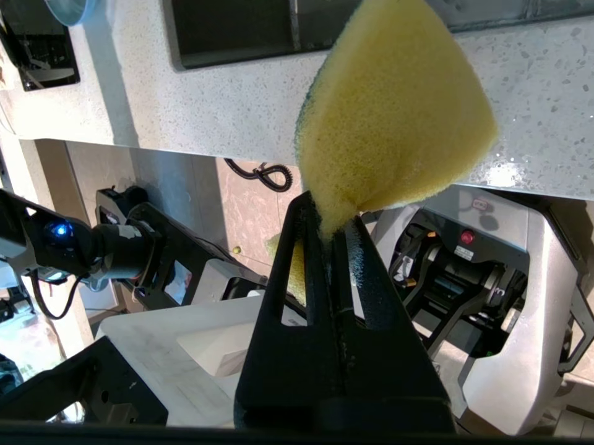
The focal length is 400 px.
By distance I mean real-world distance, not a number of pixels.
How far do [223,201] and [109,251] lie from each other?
1364mm

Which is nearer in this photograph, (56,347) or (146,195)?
(56,347)

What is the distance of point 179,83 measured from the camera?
18.60 inches

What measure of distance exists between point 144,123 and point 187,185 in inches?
62.86

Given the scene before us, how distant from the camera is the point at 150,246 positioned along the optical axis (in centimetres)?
62.4

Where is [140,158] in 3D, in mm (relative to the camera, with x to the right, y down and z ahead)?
(-946, -386, 2366)

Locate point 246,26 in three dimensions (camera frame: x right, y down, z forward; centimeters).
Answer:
(-6.9, -26.7, 54.0)

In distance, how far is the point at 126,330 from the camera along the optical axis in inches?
12.54

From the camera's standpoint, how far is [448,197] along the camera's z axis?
3.091ft

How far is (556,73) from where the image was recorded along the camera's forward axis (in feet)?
0.758

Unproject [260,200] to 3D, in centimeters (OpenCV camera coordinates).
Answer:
(-16.1, -9.7, 173.7)

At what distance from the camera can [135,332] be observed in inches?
12.58

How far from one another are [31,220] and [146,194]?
2.038 meters

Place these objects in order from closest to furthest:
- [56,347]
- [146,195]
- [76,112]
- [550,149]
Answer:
[550,149] → [76,112] → [56,347] → [146,195]

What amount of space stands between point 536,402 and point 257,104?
0.973 m

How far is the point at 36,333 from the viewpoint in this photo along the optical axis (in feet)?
4.723

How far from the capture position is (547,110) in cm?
23.9

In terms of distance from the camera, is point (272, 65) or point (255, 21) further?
point (255, 21)

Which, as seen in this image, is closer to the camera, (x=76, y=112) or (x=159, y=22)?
(x=159, y=22)

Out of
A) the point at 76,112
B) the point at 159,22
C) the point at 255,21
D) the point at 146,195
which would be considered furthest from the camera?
the point at 146,195

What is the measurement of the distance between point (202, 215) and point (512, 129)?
6.328 ft

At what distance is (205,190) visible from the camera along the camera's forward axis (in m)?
1.999

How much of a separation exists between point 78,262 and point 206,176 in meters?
1.457
